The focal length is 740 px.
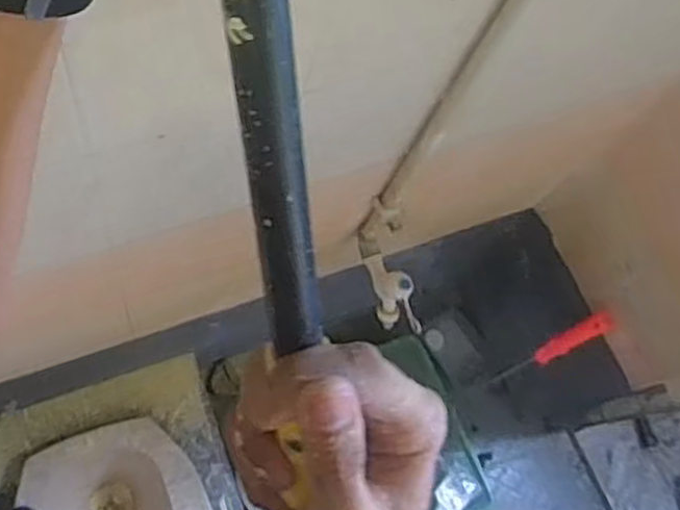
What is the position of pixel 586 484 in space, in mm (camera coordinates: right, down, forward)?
(540, 511, 1954)

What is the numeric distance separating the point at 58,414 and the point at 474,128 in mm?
1000

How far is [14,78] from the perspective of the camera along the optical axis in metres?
0.201

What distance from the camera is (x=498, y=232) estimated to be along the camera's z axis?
1.792 metres

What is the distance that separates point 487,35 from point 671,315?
2.790ft

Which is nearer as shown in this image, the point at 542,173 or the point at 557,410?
the point at 542,173

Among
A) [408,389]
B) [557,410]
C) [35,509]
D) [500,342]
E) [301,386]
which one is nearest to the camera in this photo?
[301,386]

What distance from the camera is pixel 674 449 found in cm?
203.0

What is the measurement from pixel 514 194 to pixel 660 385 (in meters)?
0.424

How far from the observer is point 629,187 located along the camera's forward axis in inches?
50.32

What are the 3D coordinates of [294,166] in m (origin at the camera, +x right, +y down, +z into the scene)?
(-0.015, -0.028, 0.228)

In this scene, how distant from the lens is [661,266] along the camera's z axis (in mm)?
1332

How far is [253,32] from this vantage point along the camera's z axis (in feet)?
0.634

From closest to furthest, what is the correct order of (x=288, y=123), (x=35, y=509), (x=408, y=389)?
(x=288, y=123) < (x=408, y=389) < (x=35, y=509)

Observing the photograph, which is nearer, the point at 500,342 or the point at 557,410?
the point at 557,410

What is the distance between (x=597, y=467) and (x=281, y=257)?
1.880 meters

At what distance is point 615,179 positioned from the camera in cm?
128.8

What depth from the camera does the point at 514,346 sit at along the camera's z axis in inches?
75.05

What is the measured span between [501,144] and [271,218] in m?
1.189

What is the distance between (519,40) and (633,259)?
16.52 inches

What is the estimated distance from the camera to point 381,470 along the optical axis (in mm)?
300

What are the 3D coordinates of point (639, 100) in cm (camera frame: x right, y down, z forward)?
(42.0, -23.0, 115.5)

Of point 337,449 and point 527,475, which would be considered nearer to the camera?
point 337,449
